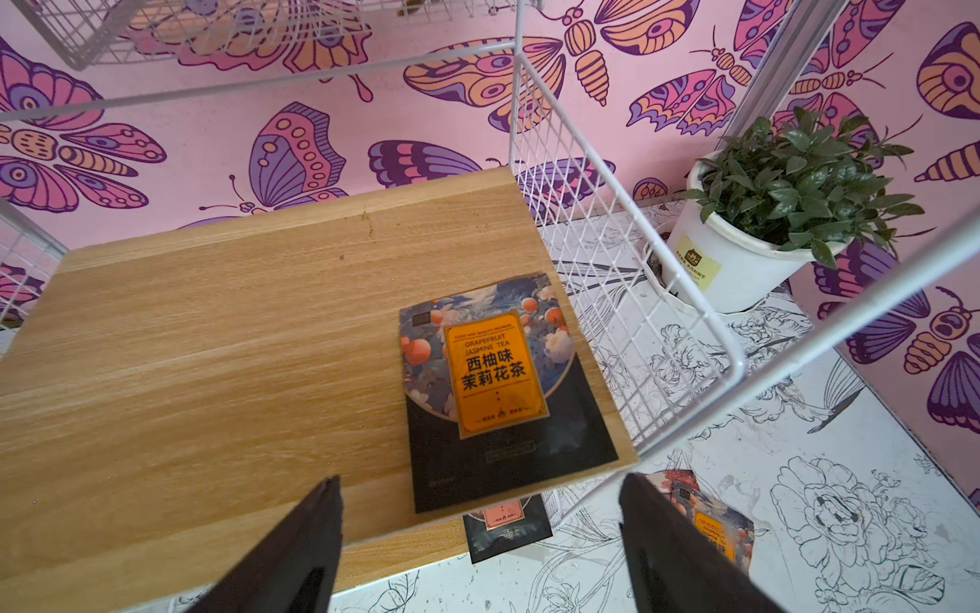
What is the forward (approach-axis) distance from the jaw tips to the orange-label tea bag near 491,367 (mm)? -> 65 mm
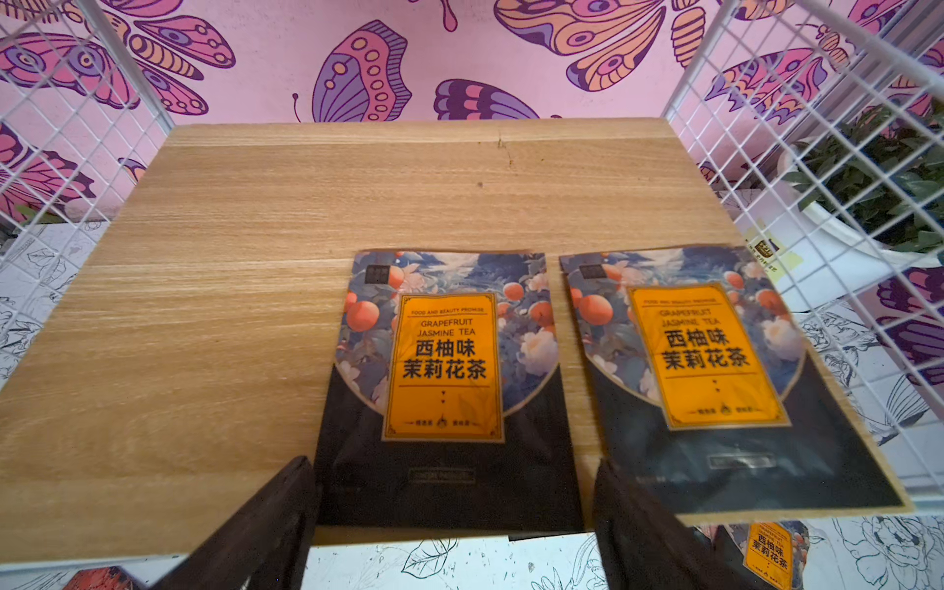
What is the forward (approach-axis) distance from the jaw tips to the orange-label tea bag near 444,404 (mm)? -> 19 mm
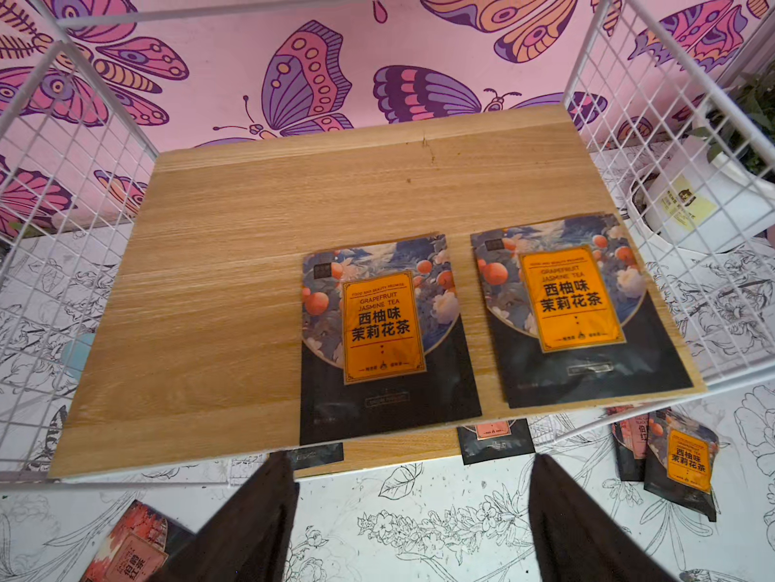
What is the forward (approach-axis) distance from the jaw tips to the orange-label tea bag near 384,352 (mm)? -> 63 mm
